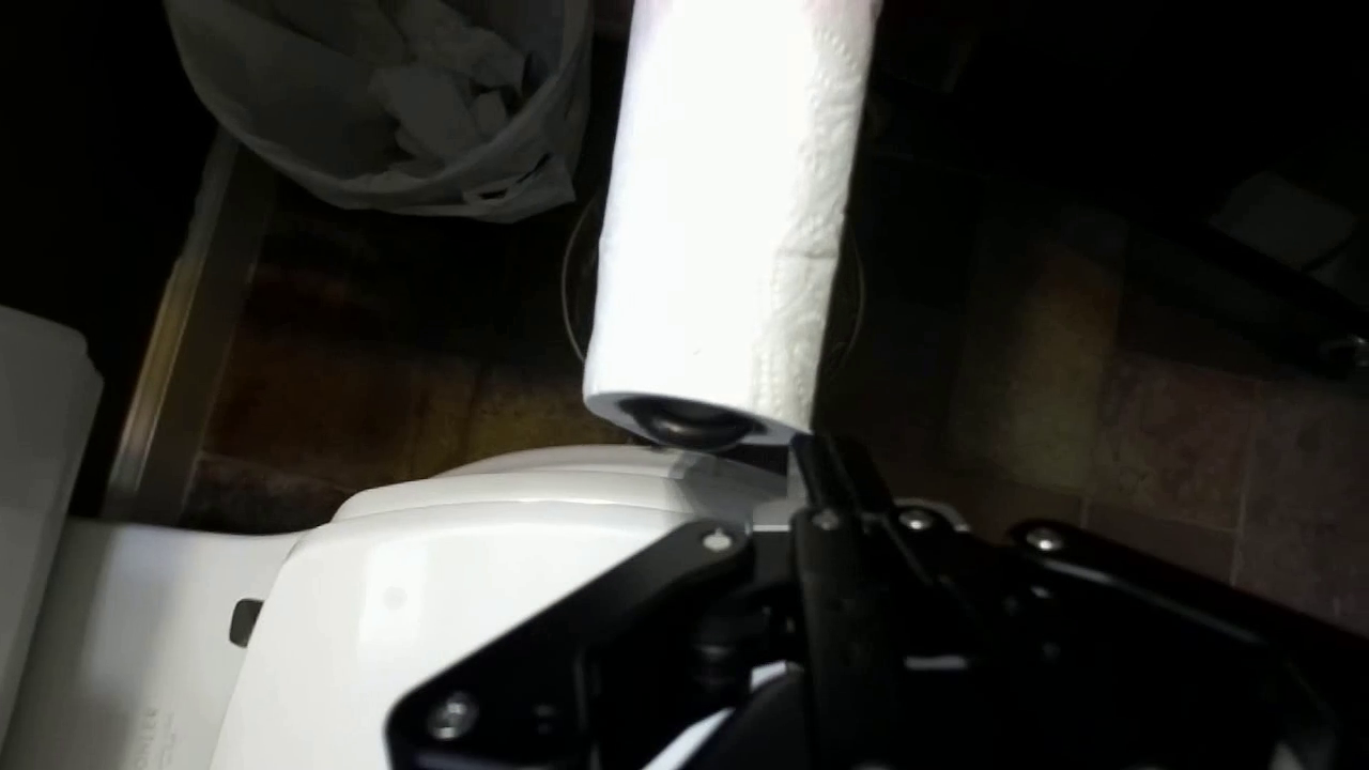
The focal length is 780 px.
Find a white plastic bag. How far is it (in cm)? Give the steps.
Location: (268, 119)
Endpoints: (209, 111), (588, 111)
Apparent size = 588 − 209 = 379 px
Real size ≈ 25.5 cm
Distance = focal length × real size ÷ apparent size = 780 × 25.5 ÷ 379 = 52.5 cm
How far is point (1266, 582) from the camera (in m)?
0.766
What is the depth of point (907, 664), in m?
0.090
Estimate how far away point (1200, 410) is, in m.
0.788
